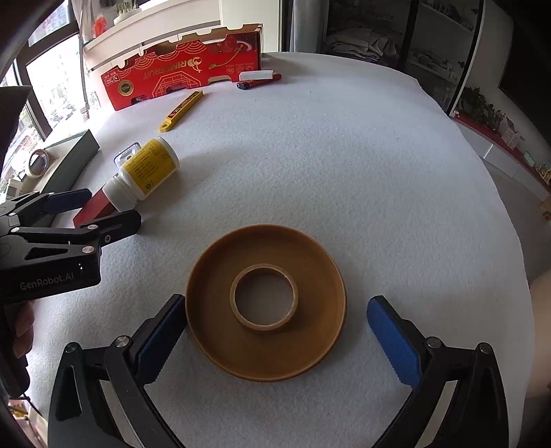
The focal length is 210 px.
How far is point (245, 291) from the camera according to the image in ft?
0.377

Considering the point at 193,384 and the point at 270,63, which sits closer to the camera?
the point at 193,384

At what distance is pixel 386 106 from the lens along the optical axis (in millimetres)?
238

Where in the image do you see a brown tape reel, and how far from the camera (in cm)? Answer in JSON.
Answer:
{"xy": [264, 302], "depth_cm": 11.2}

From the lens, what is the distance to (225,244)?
119 mm

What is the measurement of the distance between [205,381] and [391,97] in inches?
16.43

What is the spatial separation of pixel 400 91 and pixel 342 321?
0.422m

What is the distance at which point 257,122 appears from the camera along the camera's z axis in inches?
7.84

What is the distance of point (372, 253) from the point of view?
12.7 cm

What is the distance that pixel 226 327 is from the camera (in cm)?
10.2

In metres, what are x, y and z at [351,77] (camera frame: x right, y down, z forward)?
(0.136, -0.290, 0.293)

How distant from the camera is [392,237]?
13.3 centimetres

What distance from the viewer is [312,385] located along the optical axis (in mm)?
90

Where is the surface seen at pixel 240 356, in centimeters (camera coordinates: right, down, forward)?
(-1.9, 6.2, 9.5)

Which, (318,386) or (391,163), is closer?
(318,386)

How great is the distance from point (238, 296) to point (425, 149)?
250mm

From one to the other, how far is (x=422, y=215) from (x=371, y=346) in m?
0.111

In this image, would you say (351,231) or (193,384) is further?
(351,231)
